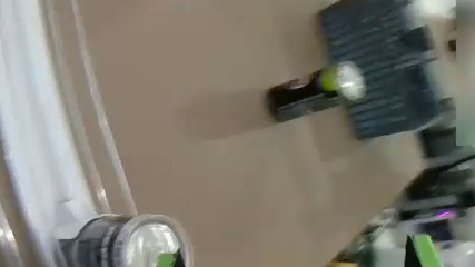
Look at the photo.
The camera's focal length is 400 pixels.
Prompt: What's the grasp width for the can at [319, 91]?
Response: 53 mm.

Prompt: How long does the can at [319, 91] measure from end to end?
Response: 152 mm.

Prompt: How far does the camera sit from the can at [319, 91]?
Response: 535 mm.

